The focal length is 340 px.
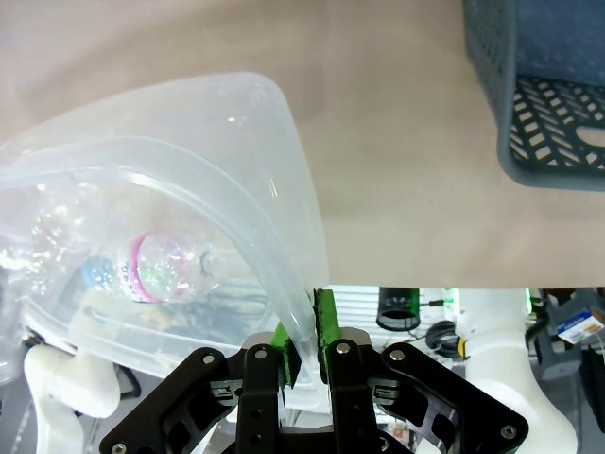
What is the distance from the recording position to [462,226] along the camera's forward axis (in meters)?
0.33

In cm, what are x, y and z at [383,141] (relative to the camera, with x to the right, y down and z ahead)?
(6.6, -7.9, 28.3)

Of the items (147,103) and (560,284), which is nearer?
(147,103)

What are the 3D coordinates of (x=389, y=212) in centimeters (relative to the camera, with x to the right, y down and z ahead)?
(8.4, -2.1, 33.9)

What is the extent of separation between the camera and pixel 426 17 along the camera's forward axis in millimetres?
200

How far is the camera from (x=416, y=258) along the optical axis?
0.38m

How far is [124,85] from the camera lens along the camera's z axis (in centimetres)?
28.4

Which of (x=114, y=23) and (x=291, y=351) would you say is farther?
(x=114, y=23)

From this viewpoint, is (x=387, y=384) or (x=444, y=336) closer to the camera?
(x=387, y=384)

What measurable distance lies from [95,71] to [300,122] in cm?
22.2

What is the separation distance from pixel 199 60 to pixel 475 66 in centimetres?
22.1

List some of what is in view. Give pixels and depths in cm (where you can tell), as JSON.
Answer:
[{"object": "grey basket", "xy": [529, 105], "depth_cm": 17.9}, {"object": "pink-labelled bottle", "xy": [156, 268]}, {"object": "tub", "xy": [228, 181]}]

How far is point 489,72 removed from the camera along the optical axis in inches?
6.04

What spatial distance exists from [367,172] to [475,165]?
100 millimetres

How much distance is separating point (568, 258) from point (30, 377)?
960 millimetres

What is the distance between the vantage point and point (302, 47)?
9.32 inches

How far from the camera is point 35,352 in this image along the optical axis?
525 mm

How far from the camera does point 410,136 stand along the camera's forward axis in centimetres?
27.4
